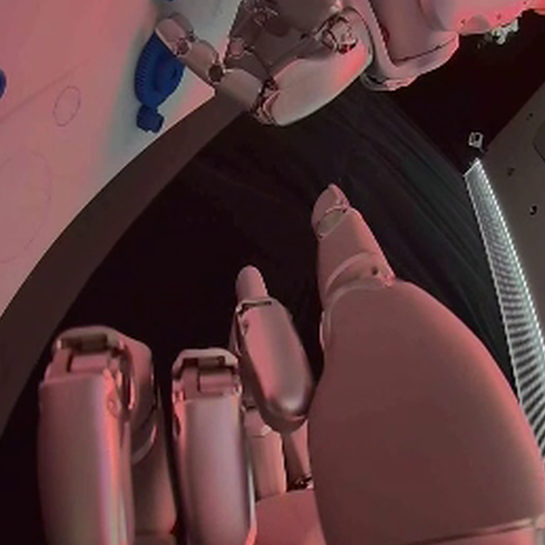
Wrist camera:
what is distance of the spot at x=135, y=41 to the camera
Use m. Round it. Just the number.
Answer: 0.2
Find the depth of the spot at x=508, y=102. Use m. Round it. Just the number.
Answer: 2.3
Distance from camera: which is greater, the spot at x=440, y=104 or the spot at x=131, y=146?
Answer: spot at x=440, y=104
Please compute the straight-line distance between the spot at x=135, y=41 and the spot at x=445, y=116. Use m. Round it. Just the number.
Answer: 3.2
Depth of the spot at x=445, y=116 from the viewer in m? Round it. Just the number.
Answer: 2.5
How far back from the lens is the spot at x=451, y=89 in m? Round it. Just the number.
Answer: 2.4
